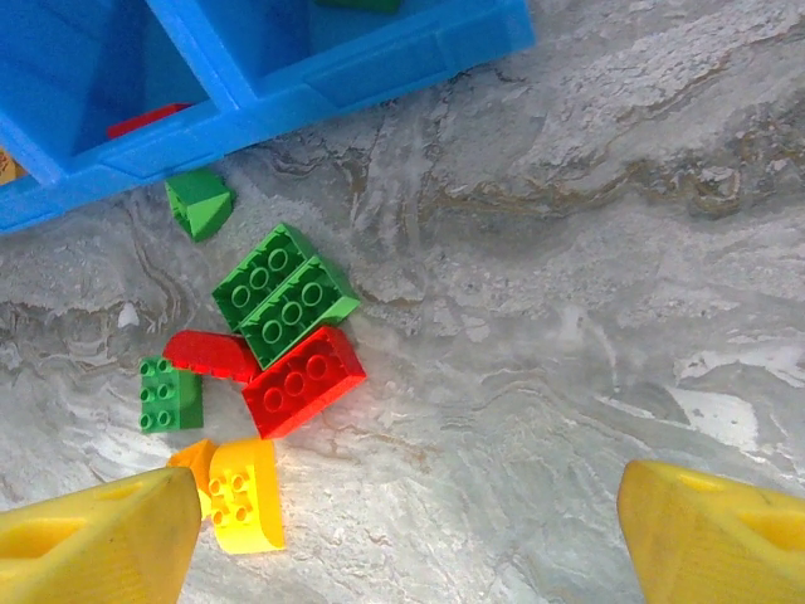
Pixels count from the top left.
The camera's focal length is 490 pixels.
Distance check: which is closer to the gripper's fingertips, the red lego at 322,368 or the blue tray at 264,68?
The red lego.

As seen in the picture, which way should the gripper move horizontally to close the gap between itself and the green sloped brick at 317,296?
Left.

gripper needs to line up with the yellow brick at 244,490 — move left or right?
Left.

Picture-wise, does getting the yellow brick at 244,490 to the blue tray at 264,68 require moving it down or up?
Up.

